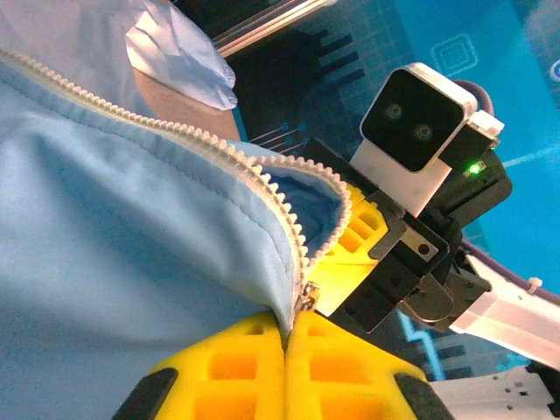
### At what distance from the camera does the surface at [543, 348] appear?
0.303 m

### depth from camera for the surface at [266, 347]
0.072 m

### Estimate depth: the surface at [451, 367].
0.694 m

### What is the distance between the surface at [266, 347] and the surface at [219, 384], measured point to point?
0.014 m

### In terms of distance to the camera, which is greater: the surface at [276, 317] or the surface at [272, 101]?
The surface at [272, 101]

### depth from camera for the surface at [219, 384]
0.060 m

### Give me the range from the camera to the surface at [423, 137].
0.169 m

